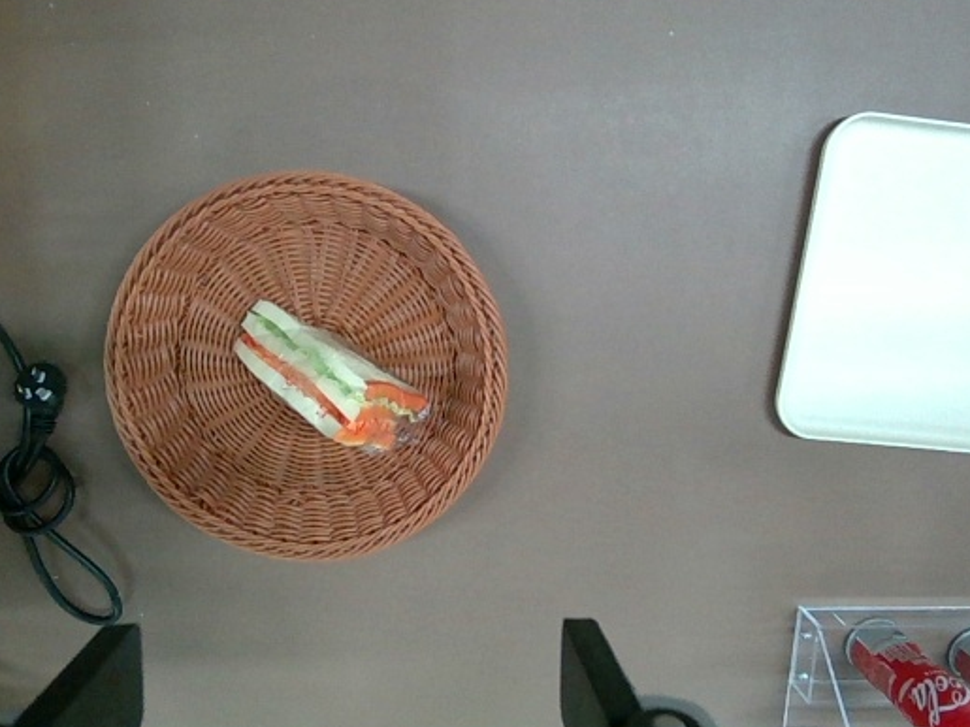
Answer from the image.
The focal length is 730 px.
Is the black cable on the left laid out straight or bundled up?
Bundled up in loops
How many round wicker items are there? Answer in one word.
One
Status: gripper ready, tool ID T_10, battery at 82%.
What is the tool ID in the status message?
The tool ID is T_10.
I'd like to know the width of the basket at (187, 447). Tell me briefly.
The width across the basket at (187, 447) works out to 11.5 inches.
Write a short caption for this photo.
Wrapped sandwich in a wicker basket
